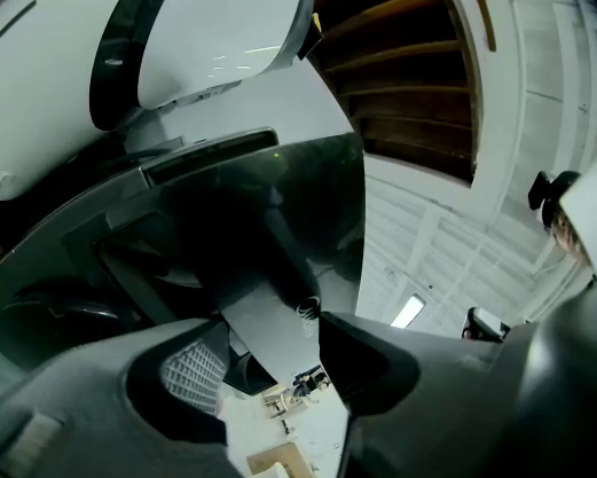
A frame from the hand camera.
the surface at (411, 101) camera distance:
100 cm
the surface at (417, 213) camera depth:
184 cm
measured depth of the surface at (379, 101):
123 cm
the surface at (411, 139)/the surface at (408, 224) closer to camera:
The surface at (411, 139)
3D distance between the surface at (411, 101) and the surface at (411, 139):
37 cm
